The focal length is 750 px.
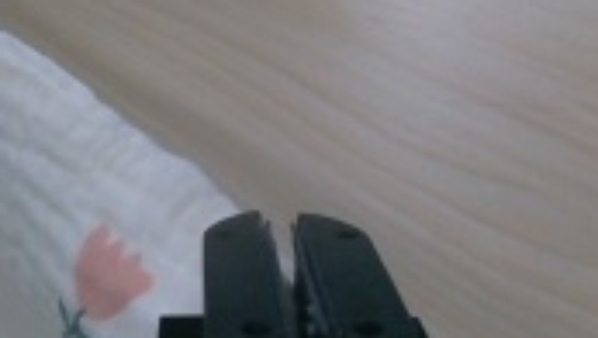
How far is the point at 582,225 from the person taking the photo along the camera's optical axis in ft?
0.835

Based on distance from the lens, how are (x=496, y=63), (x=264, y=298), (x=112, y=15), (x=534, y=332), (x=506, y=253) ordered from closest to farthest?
(x=264, y=298)
(x=534, y=332)
(x=506, y=253)
(x=496, y=63)
(x=112, y=15)

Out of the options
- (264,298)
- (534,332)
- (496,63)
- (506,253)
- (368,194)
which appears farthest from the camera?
(496,63)

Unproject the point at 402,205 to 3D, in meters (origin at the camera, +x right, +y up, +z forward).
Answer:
(0.035, -0.013, 0.268)

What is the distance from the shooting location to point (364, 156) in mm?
286

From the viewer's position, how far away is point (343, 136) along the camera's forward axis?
0.295 metres

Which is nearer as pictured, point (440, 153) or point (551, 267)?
point (551, 267)

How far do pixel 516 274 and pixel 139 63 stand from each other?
0.190 metres

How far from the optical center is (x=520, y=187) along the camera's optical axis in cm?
26.9

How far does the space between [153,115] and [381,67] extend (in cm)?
9.7

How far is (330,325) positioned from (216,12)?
300 millimetres

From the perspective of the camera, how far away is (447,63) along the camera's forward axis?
0.318 meters

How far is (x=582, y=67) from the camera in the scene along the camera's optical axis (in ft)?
1.011

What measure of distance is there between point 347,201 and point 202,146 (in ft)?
0.215

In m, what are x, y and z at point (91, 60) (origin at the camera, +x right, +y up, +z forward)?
(-0.097, 0.051, 0.348)

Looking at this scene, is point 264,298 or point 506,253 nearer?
point 264,298

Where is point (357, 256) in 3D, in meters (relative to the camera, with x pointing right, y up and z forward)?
(0.007, -0.011, 0.096)

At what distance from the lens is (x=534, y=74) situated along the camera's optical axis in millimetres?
308

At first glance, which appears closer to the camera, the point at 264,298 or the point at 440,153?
the point at 264,298

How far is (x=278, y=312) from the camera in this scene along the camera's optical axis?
82mm

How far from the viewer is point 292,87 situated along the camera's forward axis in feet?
1.045

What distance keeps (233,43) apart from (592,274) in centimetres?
18.2

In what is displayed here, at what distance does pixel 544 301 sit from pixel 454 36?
135 mm
